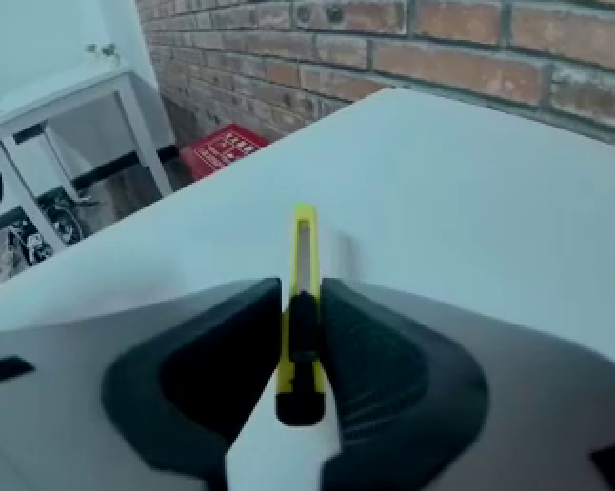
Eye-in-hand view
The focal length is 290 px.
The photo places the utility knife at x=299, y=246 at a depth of 14.5cm.
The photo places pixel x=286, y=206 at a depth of 21.8cm.
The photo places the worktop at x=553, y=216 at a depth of 17.7cm.
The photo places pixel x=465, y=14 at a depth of 22.1cm.
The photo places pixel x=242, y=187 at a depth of 23.8cm.
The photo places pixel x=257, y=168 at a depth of 25.4cm.
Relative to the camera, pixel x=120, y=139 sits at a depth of 153.8cm.
